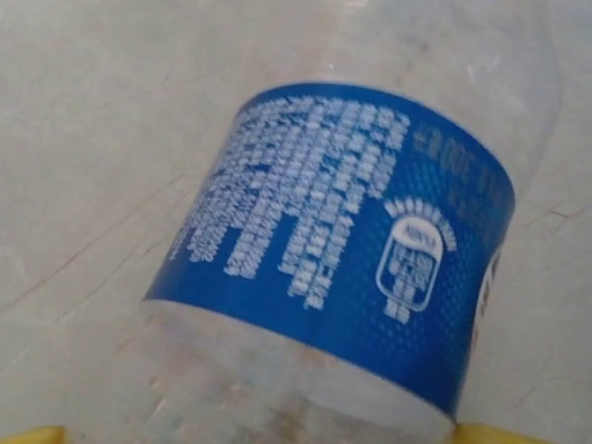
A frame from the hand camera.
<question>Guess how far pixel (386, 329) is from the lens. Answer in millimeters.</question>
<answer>81 mm</answer>
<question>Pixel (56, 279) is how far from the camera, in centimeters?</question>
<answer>11.8 cm</answer>
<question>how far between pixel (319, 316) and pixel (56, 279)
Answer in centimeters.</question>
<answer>6.9 cm</answer>
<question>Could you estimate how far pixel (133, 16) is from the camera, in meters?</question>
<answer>0.152 m</answer>
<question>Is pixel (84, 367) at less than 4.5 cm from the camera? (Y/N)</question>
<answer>N</answer>
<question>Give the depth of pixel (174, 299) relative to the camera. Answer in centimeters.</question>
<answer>8.6 cm</answer>
